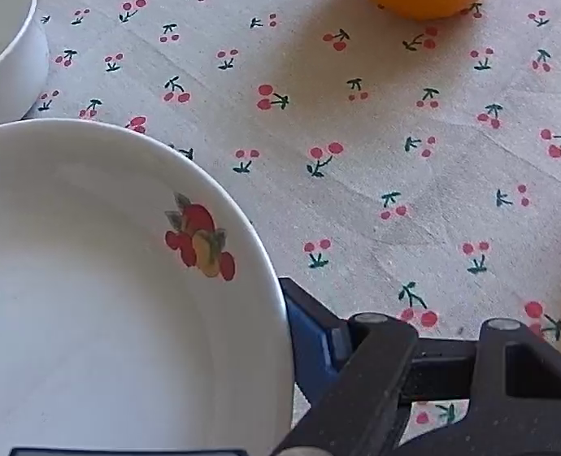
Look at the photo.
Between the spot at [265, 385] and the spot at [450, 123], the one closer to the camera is the spot at [265, 385].
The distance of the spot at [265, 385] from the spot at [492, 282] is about 11.7 cm.
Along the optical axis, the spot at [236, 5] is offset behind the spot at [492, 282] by 9.2 cm.
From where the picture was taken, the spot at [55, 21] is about 32.4 cm away.
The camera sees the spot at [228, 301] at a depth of 13.8 cm.
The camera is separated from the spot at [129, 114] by 27.6 cm.
